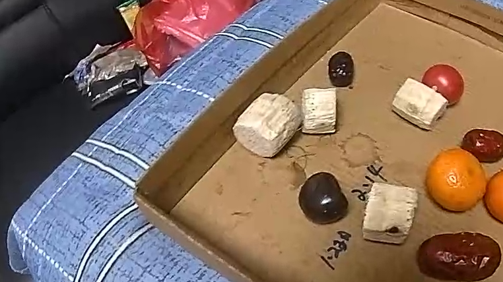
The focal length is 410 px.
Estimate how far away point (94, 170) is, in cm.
24.4
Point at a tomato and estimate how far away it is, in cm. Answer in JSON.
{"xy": [441, 76], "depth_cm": 26.0}
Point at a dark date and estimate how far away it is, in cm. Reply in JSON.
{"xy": [464, 257], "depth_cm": 19.2}
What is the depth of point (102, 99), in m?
0.74
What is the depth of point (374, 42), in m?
0.32
